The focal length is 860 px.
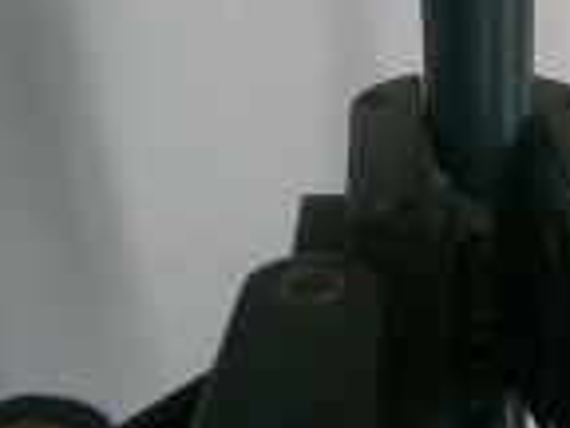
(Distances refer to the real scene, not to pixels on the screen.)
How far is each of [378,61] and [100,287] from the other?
0.078 metres

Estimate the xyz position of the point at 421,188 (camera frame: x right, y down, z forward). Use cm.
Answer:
(1.2, -0.2, 7.4)

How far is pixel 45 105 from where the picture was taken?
0.453 feet

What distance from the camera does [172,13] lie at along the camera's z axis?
153mm

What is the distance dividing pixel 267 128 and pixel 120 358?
1.94 inches

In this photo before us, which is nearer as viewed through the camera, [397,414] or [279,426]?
[279,426]

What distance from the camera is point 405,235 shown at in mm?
70

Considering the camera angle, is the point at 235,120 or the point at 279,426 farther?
the point at 235,120

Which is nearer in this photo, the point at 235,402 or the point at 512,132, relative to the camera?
the point at 235,402

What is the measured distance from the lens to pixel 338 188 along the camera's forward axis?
0.569 ft

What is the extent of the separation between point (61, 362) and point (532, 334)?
0.267 feet

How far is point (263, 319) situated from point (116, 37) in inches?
3.65

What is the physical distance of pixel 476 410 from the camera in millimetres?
83

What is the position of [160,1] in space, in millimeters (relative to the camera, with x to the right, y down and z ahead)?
(-22, -37, 152)

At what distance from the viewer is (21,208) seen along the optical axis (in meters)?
0.135

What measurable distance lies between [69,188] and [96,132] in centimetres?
1.0

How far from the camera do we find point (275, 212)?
16.4cm

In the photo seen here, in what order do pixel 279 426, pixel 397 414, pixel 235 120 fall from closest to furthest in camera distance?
pixel 279 426 < pixel 397 414 < pixel 235 120

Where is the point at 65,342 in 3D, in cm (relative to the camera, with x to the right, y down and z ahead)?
(-3.2, 1.9, 13.8)

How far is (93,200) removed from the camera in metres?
0.142

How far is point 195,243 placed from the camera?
6.01 inches

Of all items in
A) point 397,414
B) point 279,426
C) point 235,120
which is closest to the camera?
point 279,426
